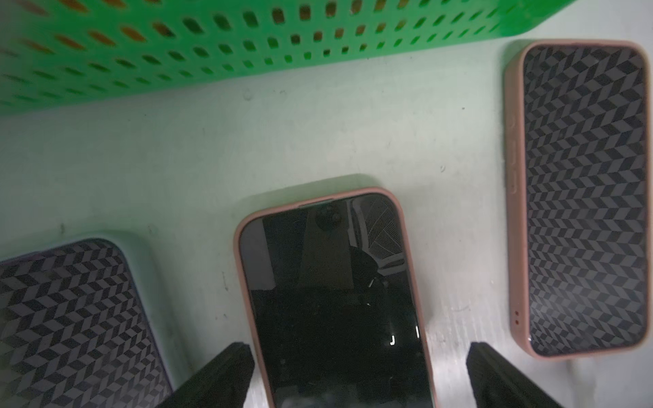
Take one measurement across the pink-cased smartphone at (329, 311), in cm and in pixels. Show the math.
Real size ≈ 7.4 cm
Endpoints: (250, 327), (415, 295)
Size in the image = √((415 − 250)² + (327 − 295)²) = 168 px
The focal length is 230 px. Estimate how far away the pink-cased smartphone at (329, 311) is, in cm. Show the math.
Depth = focal length × real size ÷ size in the image = 230 × 7.4 ÷ 168 = 10.1 cm
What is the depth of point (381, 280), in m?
0.104
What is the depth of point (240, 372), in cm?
9.0
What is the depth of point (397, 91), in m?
0.113
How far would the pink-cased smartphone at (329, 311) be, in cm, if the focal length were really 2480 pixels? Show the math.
Depth = focal length × real size ÷ size in the image = 2480 × 7.4 ÷ 168 = 109.2 cm
